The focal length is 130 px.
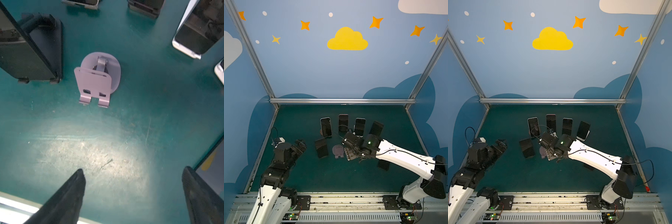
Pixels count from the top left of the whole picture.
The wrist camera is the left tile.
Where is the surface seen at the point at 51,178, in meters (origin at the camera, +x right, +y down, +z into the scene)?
(-0.116, 0.122, 0.273)

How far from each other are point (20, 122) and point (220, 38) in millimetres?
398

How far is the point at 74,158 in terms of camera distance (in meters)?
0.27

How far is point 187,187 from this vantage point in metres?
0.08

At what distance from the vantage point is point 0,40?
0.17 m

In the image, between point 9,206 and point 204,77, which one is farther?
point 9,206

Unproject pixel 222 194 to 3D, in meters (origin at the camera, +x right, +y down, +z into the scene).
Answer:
(0.248, 0.173, 0.252)

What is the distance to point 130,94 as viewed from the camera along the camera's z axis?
0.26 m

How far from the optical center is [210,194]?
6.2cm

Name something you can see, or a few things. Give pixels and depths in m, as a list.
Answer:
- stands (96,81): 0.218 m

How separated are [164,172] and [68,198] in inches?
9.30

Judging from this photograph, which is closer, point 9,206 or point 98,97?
point 98,97

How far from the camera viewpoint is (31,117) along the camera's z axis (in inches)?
10.78

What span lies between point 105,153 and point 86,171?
0.167ft

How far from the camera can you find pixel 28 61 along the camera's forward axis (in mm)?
204

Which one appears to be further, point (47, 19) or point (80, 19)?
point (80, 19)

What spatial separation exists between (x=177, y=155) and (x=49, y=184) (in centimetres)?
26.9

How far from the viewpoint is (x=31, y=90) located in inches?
10.75
